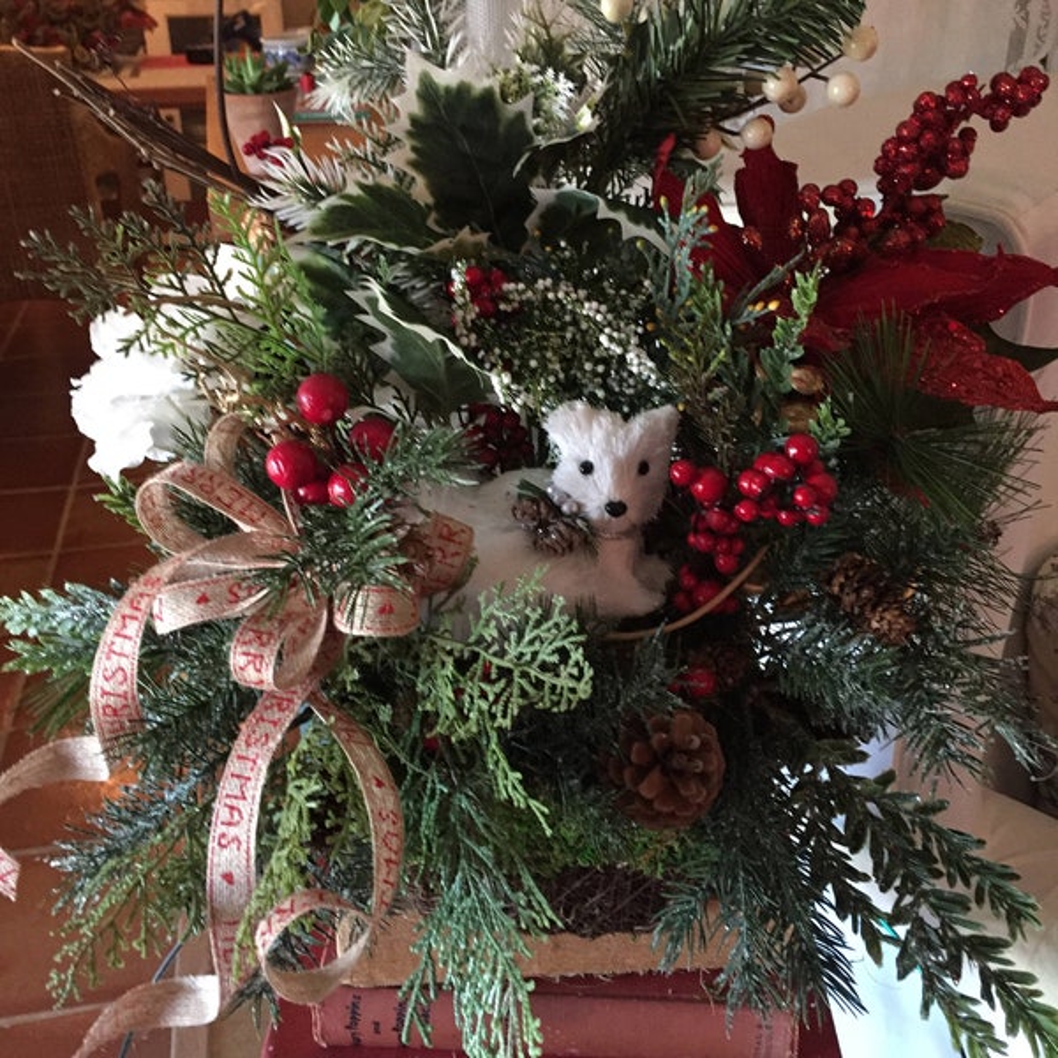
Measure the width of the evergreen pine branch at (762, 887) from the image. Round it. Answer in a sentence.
From the image, the width of the evergreen pine branch at (762, 887) is estimated at 9 centimetres.
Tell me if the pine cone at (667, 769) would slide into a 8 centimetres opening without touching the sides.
Yes.
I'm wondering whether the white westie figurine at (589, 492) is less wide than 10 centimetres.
No.
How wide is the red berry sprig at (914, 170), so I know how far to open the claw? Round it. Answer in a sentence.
Side to side, the width of the red berry sprig at (914, 170) is about 5 centimetres.
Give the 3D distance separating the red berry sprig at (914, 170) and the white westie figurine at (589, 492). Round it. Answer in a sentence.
The red berry sprig at (914, 170) and the white westie figurine at (589, 492) are 23 centimetres apart.
